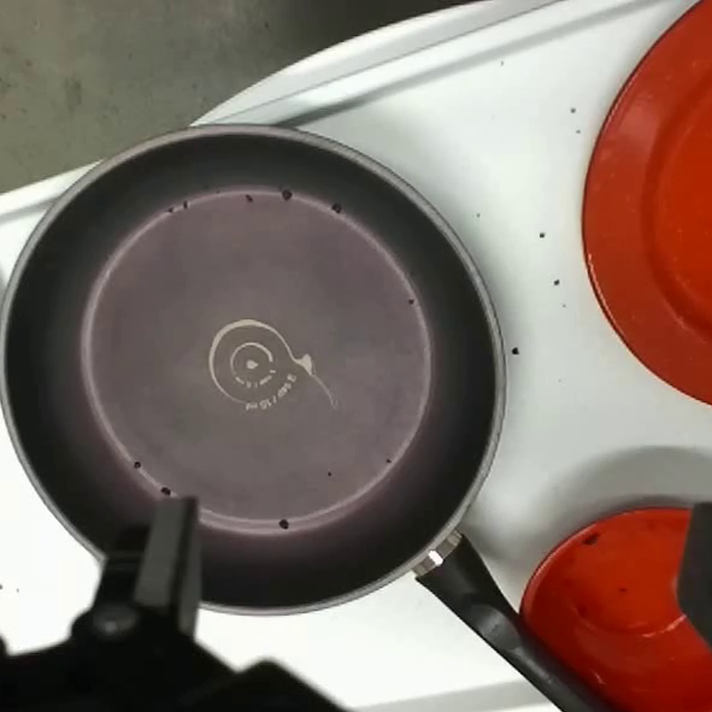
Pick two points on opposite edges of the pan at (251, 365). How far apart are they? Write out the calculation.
Physical size ≈ 29.1 cm
Edge pixels: (274, 612), (409, 190)
Size in pixels = √((409 − 274)² + (612 − 190)²) = 443 px
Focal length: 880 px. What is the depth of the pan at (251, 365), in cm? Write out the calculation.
Depth = focal length × physical size ÷ size in pixels = 880 × 29.1 ÷ 443 = 57.8 cm
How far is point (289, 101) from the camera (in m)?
0.52
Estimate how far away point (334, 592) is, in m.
0.59
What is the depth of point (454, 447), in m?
0.57
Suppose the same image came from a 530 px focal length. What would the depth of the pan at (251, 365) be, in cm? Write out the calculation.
Depth = focal length × physical size ÷ size in pixels = 530 × 29.1 ÷ 443 = 34.8 cm
